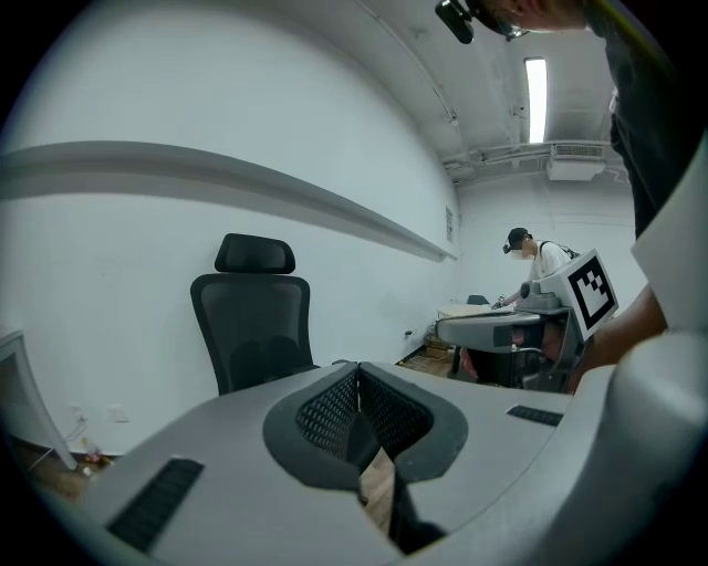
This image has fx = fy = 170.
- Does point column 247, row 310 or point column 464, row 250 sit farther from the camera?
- Point column 464, row 250.
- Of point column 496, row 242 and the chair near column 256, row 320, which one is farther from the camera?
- Point column 496, row 242.
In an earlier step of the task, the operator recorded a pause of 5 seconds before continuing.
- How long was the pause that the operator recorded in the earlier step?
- 5 seconds
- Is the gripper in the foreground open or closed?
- Closed or nearly closed
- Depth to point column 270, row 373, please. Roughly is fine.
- 599 millimetres.
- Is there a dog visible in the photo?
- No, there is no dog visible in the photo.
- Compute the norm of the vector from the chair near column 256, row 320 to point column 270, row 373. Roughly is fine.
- 230 millimetres.
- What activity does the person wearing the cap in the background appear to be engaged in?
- Working at a table
